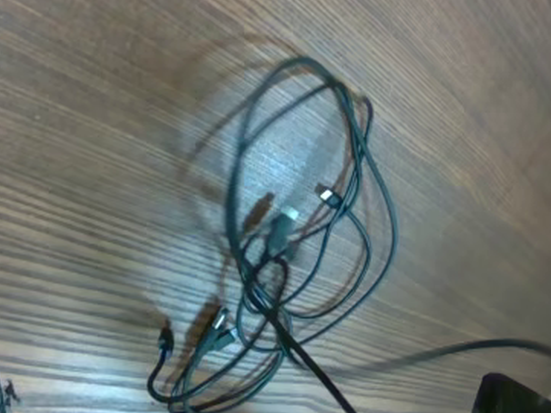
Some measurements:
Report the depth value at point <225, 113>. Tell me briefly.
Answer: Around 29 centimeters.
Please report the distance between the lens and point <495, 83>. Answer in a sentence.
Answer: Its depth is about 40 centimeters.
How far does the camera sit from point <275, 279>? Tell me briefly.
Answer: 37 centimeters, roughly.
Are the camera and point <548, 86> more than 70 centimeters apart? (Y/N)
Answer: N
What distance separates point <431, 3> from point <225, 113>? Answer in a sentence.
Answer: The distance is about 16 centimeters.
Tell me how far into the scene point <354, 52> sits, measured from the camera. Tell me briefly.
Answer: About 32 centimeters.
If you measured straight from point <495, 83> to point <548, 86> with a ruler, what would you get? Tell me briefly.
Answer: Just about 7 centimeters.
